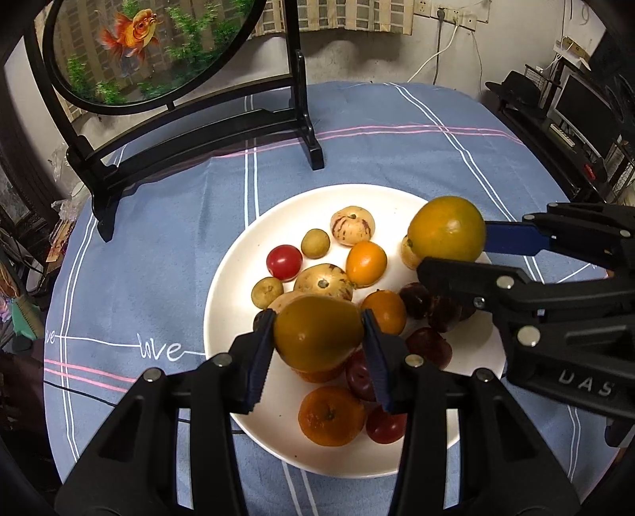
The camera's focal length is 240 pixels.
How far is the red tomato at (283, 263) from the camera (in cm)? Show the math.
Real size ~ 3.0 cm
Edges: (275, 277), (293, 246)
Size in the image = sqrt((293 - 275)**2 + (277 - 246)**2) = 36 px
Depth = focal length * real size / size in the image = 240 * 3.0 / 36 = 20.0 cm
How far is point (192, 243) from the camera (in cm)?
24.5
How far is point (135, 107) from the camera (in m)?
0.205
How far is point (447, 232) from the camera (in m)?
0.099
